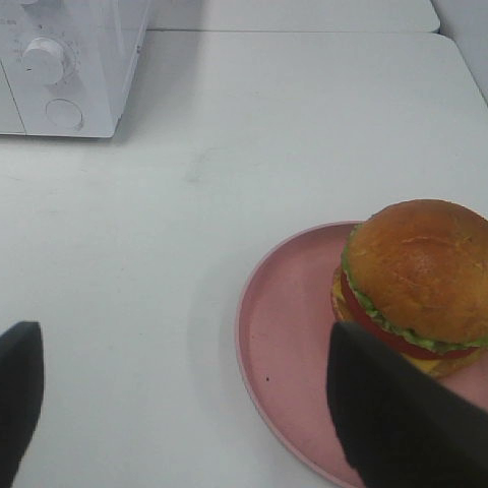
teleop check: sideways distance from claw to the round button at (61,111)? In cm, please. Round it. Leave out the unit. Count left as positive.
12
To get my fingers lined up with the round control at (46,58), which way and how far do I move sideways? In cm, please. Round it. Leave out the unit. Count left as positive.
11
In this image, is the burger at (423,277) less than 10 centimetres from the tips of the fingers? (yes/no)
no
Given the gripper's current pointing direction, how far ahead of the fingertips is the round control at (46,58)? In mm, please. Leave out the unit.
365
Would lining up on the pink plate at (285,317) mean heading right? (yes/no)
yes
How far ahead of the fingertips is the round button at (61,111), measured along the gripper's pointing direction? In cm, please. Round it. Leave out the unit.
41
